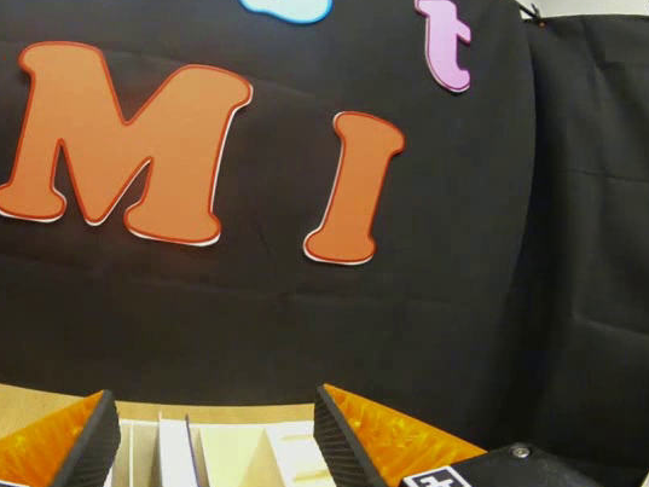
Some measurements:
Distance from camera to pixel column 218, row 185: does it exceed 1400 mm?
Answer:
No.
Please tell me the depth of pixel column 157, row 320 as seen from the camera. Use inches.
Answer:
24.3 in.
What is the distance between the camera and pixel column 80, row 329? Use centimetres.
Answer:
55.8 cm.
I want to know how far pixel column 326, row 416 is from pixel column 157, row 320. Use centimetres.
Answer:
56.6 cm.
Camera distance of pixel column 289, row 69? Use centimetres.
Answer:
61.0 cm.
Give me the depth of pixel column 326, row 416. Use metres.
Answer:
0.135 m.
